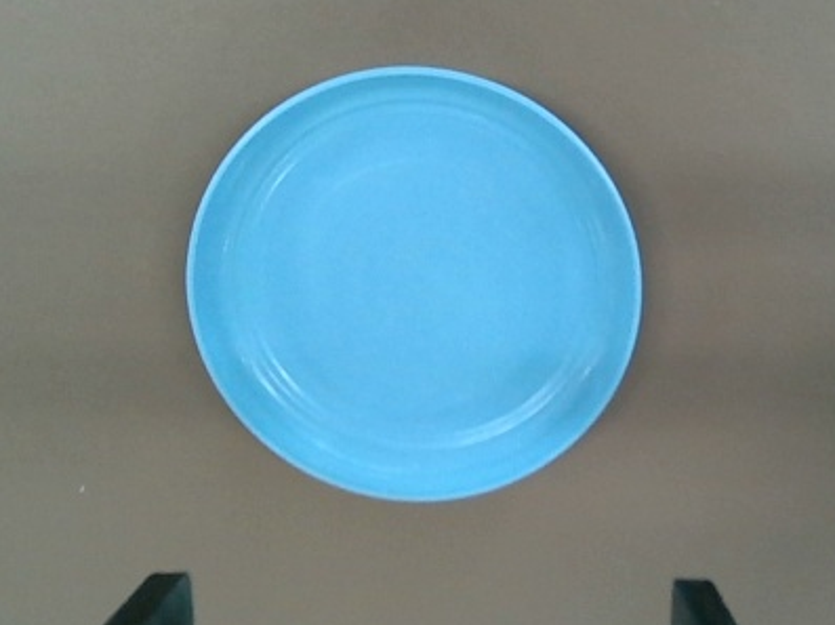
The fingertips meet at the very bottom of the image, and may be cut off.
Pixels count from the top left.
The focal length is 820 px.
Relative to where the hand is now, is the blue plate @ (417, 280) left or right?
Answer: Left, I think.
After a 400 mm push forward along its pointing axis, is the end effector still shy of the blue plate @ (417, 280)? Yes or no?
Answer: no
